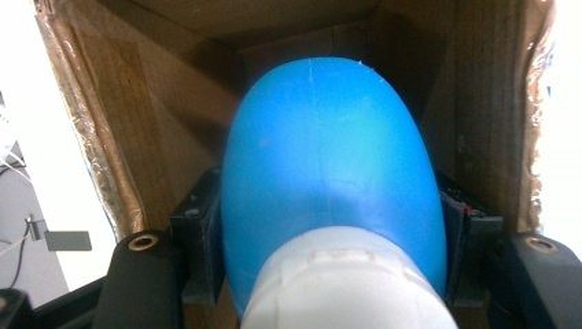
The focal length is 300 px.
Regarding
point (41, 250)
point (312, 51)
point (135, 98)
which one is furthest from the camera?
point (41, 250)

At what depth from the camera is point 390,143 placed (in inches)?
2.88

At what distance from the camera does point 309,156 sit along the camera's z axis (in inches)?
2.80

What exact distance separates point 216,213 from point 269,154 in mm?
21

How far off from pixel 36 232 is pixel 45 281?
21.1 centimetres

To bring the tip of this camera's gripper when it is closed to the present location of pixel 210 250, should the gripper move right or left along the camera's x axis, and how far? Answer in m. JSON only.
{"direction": "left", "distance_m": 0.030}

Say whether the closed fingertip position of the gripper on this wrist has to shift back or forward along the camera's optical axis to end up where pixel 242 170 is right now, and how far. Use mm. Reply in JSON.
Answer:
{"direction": "back", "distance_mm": 35}

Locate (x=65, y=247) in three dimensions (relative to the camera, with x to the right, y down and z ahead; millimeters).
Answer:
(-224, 83, 294)

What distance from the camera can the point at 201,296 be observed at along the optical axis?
76mm

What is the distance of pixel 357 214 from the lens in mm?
69

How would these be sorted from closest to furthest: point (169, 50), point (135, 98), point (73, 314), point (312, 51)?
point (73, 314) < point (135, 98) < point (169, 50) < point (312, 51)

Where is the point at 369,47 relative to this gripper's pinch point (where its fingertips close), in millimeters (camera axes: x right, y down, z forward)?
(47, -91, 101)

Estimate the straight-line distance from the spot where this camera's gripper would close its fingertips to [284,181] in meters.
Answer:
0.04

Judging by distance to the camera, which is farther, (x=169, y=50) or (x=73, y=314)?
(x=169, y=50)

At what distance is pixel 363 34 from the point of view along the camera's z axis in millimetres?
214

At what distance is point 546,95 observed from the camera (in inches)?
2.45

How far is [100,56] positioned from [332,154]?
0.203 feet

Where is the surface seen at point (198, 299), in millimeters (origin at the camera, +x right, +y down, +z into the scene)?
(-23, 35, 76)

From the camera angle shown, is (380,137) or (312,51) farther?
(312,51)

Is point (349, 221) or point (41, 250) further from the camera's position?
point (41, 250)

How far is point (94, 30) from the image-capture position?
0.07 metres

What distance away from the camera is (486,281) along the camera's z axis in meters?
0.07

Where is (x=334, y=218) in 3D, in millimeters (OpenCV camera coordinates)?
(10, 13, 69)

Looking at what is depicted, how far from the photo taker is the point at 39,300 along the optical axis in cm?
115.5

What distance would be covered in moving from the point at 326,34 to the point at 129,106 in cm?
17.2

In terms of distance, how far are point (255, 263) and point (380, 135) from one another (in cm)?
4.4
